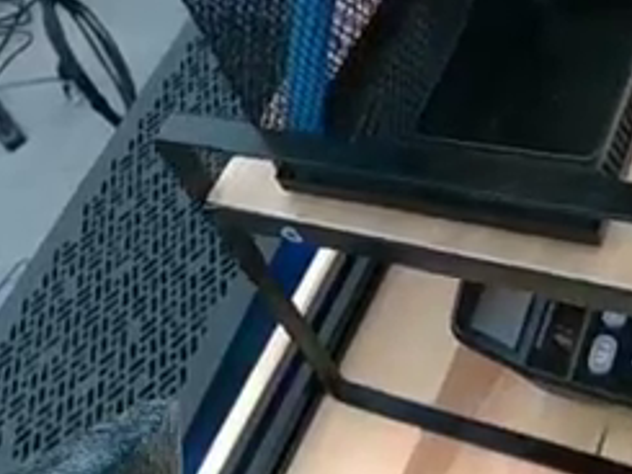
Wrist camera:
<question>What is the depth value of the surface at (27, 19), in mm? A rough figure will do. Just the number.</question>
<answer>2191</answer>
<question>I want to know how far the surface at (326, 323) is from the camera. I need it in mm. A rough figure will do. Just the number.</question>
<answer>398</answer>
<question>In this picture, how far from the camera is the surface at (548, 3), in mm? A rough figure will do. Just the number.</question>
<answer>265</answer>
